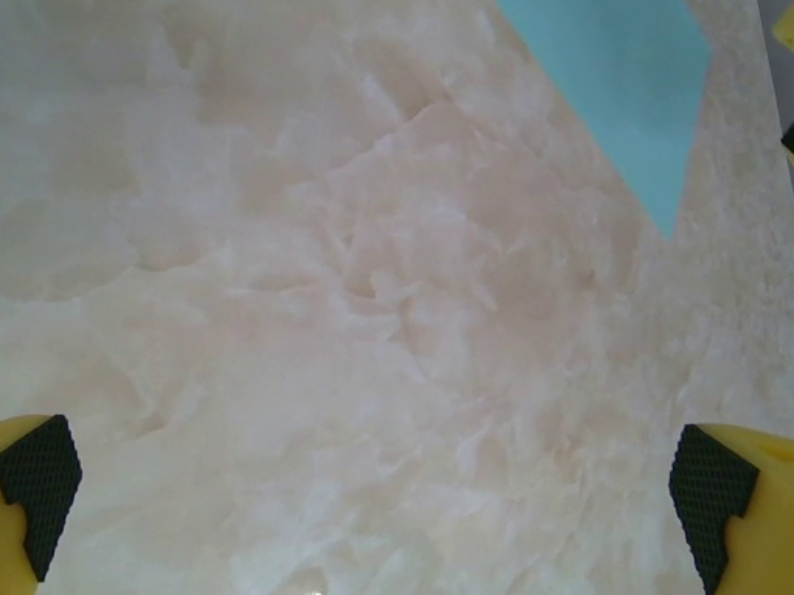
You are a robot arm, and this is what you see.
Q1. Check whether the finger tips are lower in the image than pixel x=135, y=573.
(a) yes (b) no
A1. b

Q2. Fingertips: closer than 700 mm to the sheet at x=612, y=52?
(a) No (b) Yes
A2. b

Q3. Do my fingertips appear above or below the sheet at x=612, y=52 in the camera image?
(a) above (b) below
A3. b

